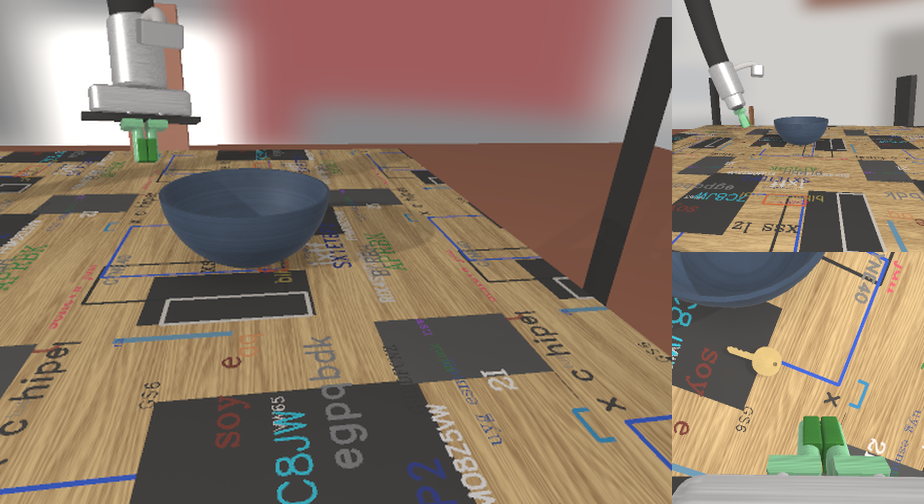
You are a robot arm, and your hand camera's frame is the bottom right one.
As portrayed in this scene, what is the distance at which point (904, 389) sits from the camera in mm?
194

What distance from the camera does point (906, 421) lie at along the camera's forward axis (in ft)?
0.64

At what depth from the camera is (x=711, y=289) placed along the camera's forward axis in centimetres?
16.7

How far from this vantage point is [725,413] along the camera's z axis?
0.601 feet

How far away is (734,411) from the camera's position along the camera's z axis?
0.603 ft

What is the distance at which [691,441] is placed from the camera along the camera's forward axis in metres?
0.18

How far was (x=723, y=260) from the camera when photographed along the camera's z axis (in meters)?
0.18
